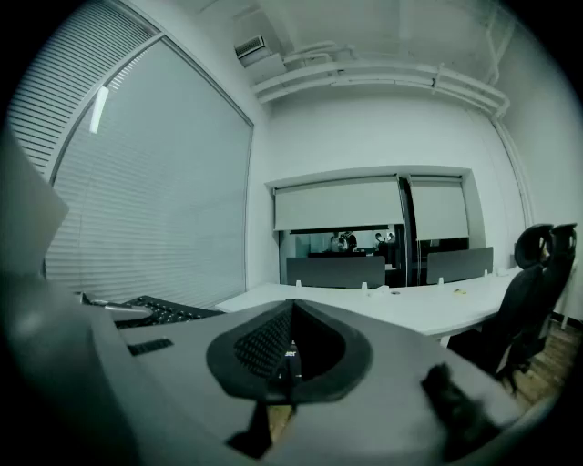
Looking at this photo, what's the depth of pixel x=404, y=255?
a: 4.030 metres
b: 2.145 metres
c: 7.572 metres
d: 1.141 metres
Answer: d: 1.141 metres
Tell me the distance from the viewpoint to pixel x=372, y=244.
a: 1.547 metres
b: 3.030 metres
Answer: a: 1.547 metres
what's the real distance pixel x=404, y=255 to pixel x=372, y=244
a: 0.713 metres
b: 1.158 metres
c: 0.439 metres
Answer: c: 0.439 metres
